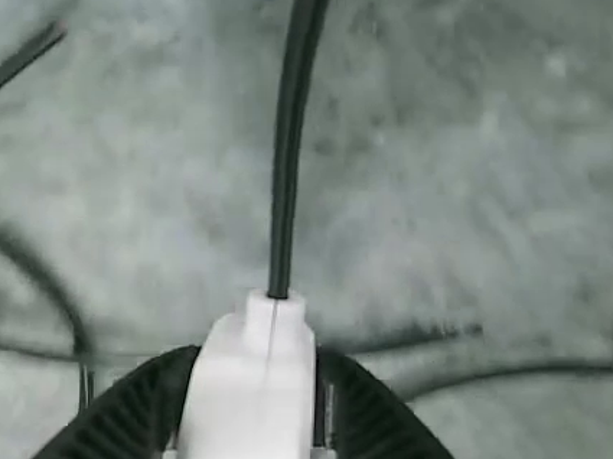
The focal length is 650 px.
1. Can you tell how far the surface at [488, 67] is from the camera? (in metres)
0.148 metres
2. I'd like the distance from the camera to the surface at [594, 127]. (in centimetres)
15.2 centimetres
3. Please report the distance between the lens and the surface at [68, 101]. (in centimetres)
15.1 centimetres
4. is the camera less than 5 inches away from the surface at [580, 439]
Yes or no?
No
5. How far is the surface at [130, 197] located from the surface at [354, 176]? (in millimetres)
55 millimetres
